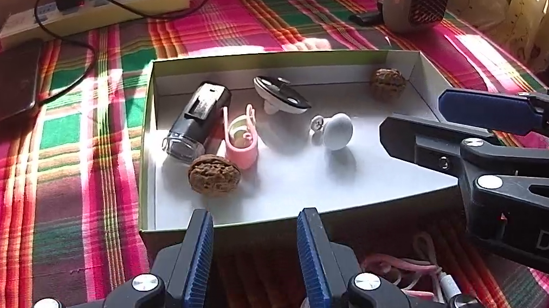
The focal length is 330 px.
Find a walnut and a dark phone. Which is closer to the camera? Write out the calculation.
Walnut: pixel (214, 174), depth ~ 18.6 cm
Dark phone: pixel (10, 85), depth ~ 26.4 cm
Comparison: 18.6 < 26.4
Closer to the camera: walnut
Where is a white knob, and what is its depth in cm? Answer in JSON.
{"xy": [335, 131], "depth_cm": 22.3}
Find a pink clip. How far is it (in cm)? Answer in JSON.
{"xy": [240, 138], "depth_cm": 22.5}
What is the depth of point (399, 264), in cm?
15.7
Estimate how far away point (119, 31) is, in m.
0.360
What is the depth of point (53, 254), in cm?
16.6
